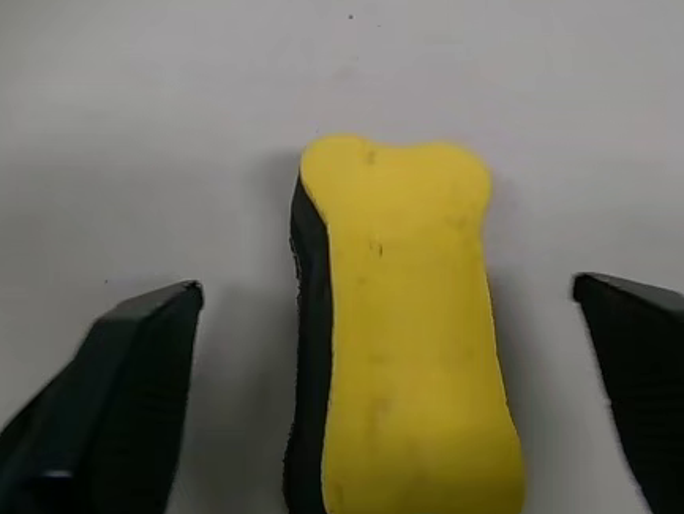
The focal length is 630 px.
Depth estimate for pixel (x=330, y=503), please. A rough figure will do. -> approximately 9 centimeters
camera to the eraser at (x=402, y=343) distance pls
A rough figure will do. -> approximately 10 centimeters
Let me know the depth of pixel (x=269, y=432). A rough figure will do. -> approximately 11 centimeters
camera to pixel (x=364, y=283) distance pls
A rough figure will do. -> approximately 10 centimeters
